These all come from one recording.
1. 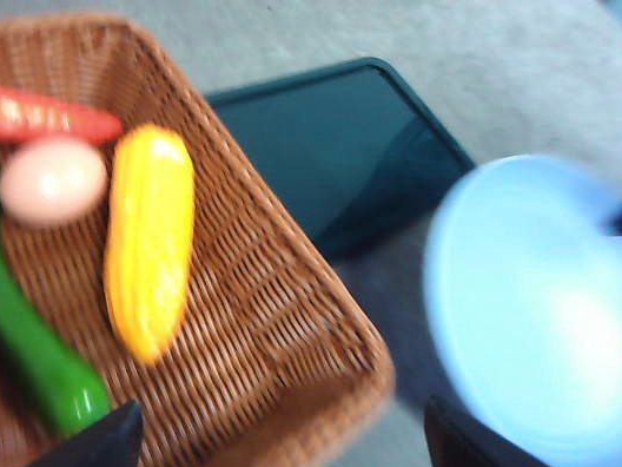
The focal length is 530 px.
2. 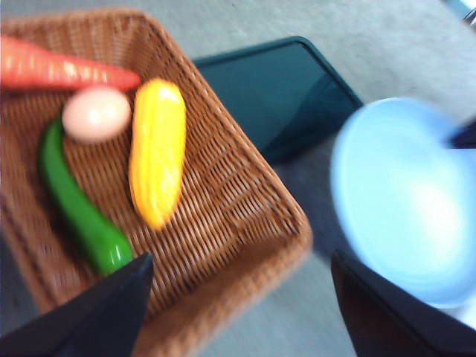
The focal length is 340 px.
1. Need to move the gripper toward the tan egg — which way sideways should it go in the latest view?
left
